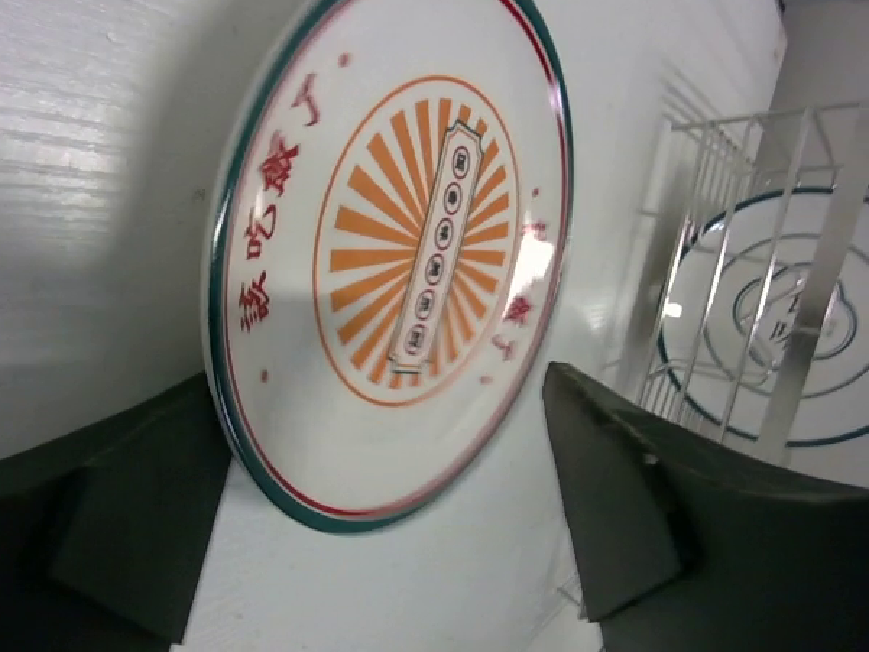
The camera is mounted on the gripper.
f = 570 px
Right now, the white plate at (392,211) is 47 mm from the gripper tips.
